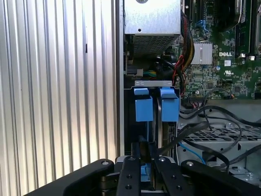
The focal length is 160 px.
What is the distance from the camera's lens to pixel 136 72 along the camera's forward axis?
0.206m

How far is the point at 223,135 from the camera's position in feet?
0.944

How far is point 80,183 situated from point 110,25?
0.325 meters

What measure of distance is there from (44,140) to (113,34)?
0.892 ft

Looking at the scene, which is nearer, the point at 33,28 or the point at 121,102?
the point at 121,102

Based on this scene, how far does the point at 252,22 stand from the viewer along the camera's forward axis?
0.303m

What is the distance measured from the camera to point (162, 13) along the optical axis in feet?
0.577

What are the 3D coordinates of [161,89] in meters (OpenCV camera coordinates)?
(0.036, -0.012, 0.188)

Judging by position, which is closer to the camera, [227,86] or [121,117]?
[121,117]

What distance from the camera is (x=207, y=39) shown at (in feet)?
1.042

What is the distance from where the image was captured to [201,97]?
329 mm

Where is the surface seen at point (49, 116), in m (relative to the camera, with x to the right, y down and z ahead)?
(-0.171, 0.034, 0.342)

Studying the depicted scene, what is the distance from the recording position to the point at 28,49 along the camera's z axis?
330 millimetres

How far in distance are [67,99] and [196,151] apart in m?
0.267

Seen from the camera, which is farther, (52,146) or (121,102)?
(52,146)

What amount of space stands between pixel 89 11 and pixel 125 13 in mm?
199

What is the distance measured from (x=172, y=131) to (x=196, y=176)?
0.349 feet

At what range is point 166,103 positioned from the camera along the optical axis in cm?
18.6

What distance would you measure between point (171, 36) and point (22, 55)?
30.9cm

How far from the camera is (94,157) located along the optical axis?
1.154 ft

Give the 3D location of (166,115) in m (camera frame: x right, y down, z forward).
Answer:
(0.042, 0.018, 0.187)
